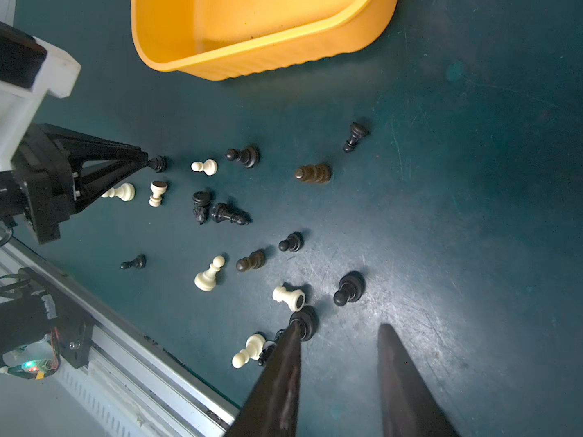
**Suppose a toss meant for the dark pawn @ column 351, row 284 hit the cream-white pawn @ column 255, row 342 instead. Did it go wide to the right or left of the target, as seen by the camera?**
left

**Printed on a clear overhead transparency and flipped over, which side of the dark pawn @ column 351, row 284 would the cream-white pawn @ column 255, row 342 show up on, left or right?**
right

